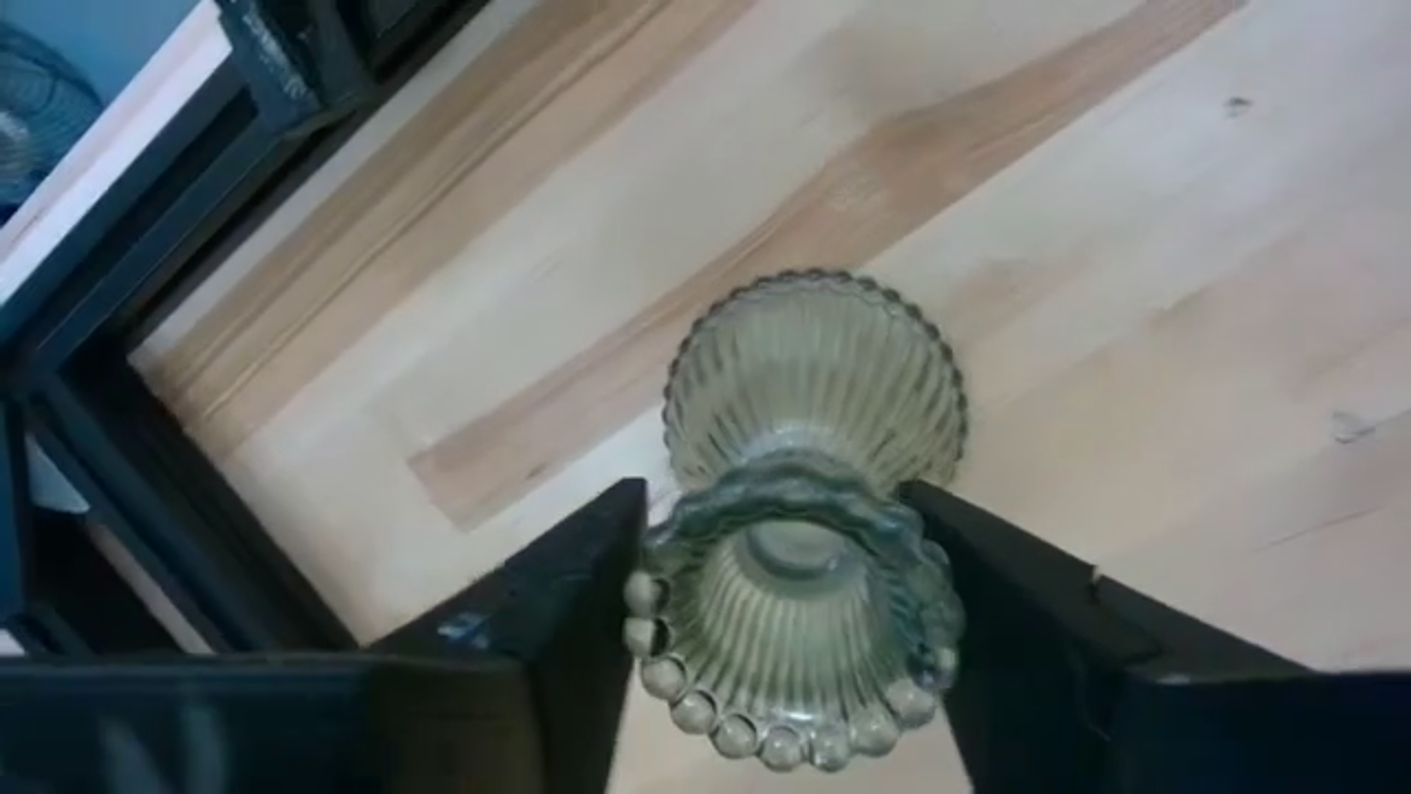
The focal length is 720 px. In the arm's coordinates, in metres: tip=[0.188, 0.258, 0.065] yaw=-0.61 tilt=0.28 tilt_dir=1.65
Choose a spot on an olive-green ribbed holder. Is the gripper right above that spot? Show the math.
Olive-green ribbed holder: pixel (805, 497)
Spot straight below the gripper: (776, 532)
Gap right in the image ~ 0.004 m
Gap up in the image ~ 0.013 m
Image right, in the arm's axes = (cos(yaw), sin(yaw)) = (cos(-0.61), sin(-0.61)) = (0.820, -0.573)
Image up, in the arm's axes = (-sin(yaw), cos(yaw)) = (0.573, 0.820)
Move = gap right * image right + gap up * image up = 0.004 * (0.820, -0.573) + 0.013 * (0.573, 0.820) = (0.011, 0.008) m
Target = tip + move = (0.188, 0.258) + (0.011, 0.008) = (0.199, 0.266) m
Distance to move = sqrt(0.011**2 + 0.008**2) = 0.014 m
Lined up (within 0.02 m)? 0.014 < 0.02, so yes
